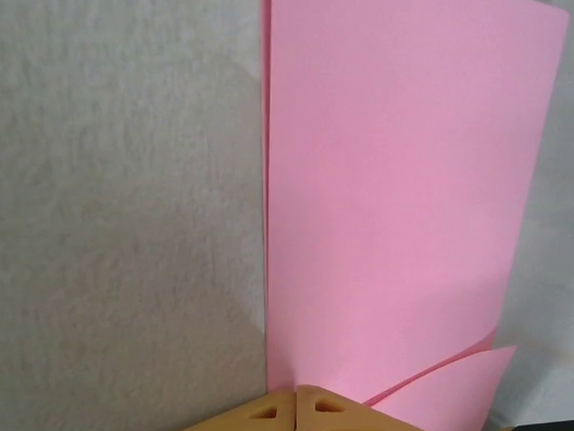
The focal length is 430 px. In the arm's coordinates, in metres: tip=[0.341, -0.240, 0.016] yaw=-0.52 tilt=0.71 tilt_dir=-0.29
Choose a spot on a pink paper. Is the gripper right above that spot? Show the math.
Pink paper: at (410, 96)
Where the gripper would land: (291, 404)
Error right in the image ~ 0.029 m
Error up in the image ~ 0.065 m
Image right, in the arm's axes = (cos(yaw), sin(yaw)) = (cos(-0.52), sin(-0.52)) = (0.868, -0.497)
Image up, in the arm's axes = (-sin(yaw), cos(yaw)) = (0.497, 0.868)
Move = error right * image right + error up * image up = 0.029 * (0.868, -0.497) + 0.065 * (0.497, 0.868) = (0.057, 0.042) m
Goal = tip + move = (0.341, -0.240) + (0.057, 0.042) = (0.398, -0.198) m
Length of the move = sqrt(0.057**2 + 0.042**2) = 0.071 m
Lined up (within 0.02 m)? 0.071 >= 0.02, so no
